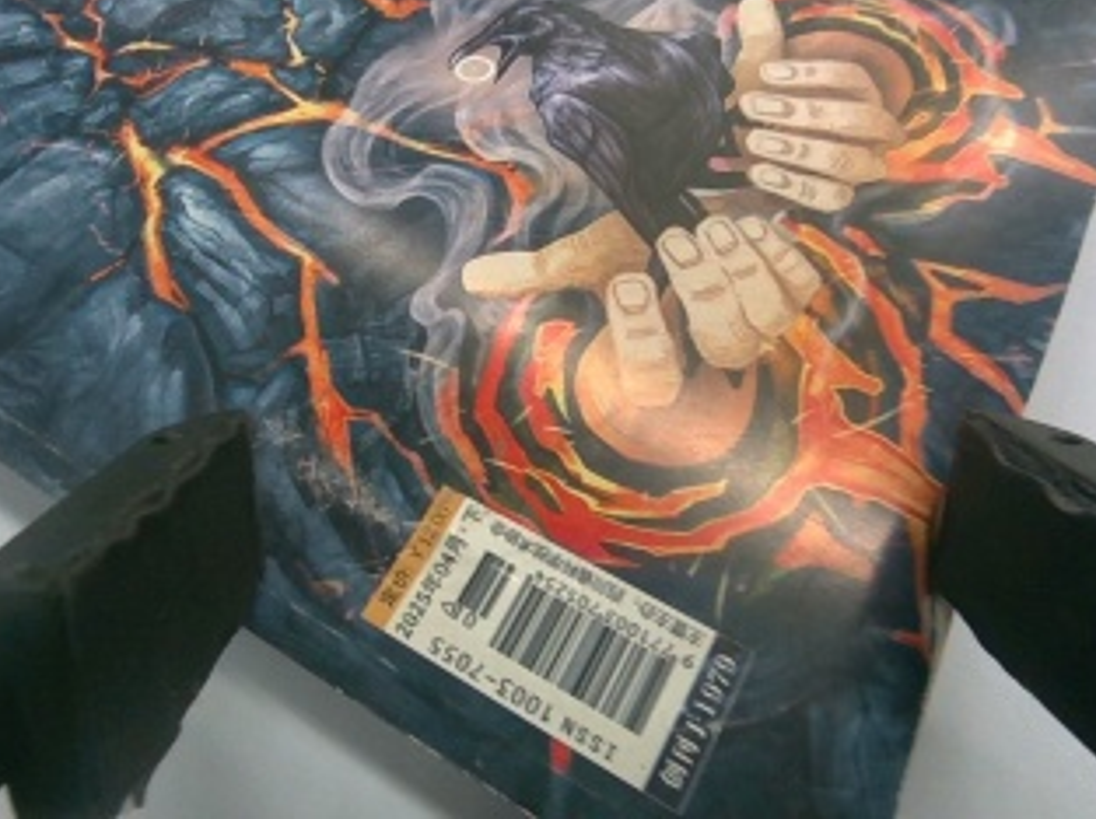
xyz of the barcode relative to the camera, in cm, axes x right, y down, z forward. [0.4, 2.7, 8.6]
